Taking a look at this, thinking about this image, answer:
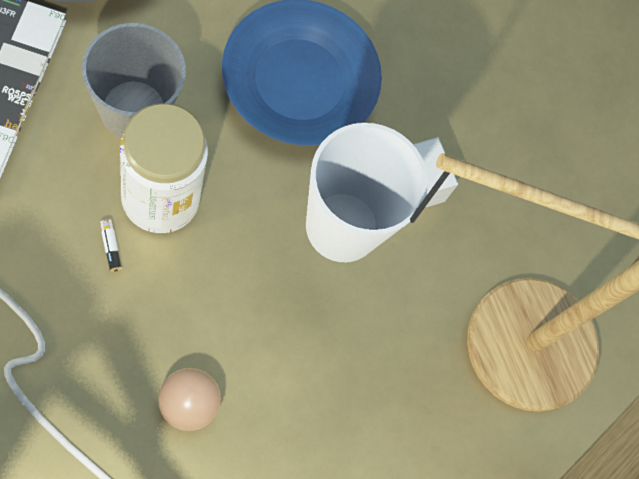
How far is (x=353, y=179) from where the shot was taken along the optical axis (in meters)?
0.812

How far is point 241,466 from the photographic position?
2.945 ft

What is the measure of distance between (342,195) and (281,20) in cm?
25.5

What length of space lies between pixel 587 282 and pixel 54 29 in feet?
1.738

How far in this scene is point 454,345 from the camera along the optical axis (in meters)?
0.960

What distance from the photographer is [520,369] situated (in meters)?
0.948

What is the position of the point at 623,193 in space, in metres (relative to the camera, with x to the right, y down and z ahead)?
(0.285, -0.043, 1.033)

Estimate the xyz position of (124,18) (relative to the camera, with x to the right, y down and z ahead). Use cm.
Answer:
(-17.9, -20.3, 100.6)

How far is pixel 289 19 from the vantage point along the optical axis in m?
1.019

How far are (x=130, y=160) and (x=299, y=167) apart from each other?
203 mm

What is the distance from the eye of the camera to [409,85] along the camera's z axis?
3.387ft

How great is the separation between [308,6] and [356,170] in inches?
10.92

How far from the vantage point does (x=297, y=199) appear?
3.210ft

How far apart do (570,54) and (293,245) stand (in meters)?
0.342

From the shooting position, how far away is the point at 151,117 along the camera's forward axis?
2.755 ft

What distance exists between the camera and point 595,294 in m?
0.816

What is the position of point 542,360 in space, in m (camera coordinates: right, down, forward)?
(0.193, 0.105, 0.953)
